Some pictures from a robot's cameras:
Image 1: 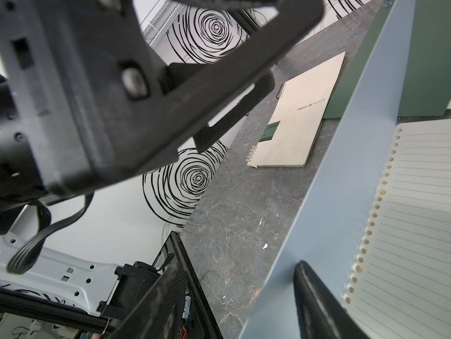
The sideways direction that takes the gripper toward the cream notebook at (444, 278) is right.
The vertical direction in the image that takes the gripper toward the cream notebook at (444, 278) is down.
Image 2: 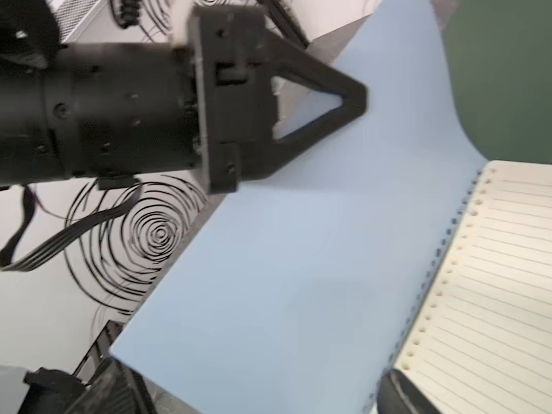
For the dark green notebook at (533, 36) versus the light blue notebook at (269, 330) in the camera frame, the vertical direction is up.
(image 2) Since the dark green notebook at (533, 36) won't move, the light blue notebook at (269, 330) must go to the right in the image to meet it.
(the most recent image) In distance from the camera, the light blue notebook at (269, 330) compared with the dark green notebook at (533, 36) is closer.
